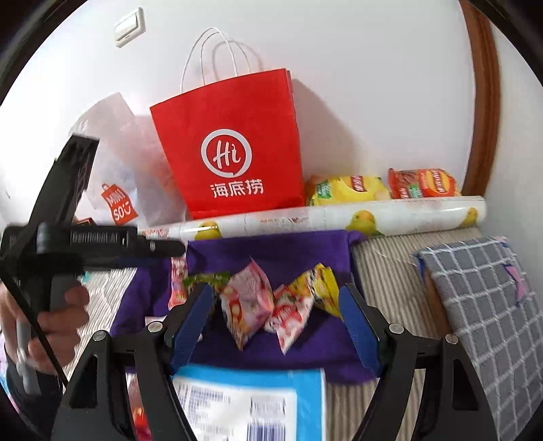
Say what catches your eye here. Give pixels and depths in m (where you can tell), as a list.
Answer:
- blue-white box (251,403): 0.124 m
- fruit-print roll (339,218): 0.304 m
- red paper bag (234,149): 0.299 m
- grey checked cushion (481,305)
- orange chip bag (424,183): 0.350 m
- wall switch (129,26)

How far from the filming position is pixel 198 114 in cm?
26.5

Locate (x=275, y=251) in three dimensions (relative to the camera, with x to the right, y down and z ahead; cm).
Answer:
(-0.1, 3.1, 32.0)

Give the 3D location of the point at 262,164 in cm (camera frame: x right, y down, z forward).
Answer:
(-2.0, -10.4, 31.4)

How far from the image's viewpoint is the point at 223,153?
30.5 centimetres

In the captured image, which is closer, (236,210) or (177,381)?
(177,381)

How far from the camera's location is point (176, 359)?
0.207 ft

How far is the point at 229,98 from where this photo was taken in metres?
0.249

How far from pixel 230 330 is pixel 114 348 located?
0.563 ft

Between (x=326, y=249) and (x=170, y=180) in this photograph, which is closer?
(x=326, y=249)

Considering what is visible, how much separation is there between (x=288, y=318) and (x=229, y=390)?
106 millimetres

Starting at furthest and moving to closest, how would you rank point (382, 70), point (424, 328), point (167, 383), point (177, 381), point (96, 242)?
point (382, 70)
point (424, 328)
point (177, 381)
point (96, 242)
point (167, 383)

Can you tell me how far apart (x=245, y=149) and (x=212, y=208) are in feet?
0.448

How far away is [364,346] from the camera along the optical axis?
0.243 ft

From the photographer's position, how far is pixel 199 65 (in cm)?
29.3

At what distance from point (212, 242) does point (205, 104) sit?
219mm

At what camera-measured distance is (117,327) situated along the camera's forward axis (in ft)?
0.681

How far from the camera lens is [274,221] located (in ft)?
1.042
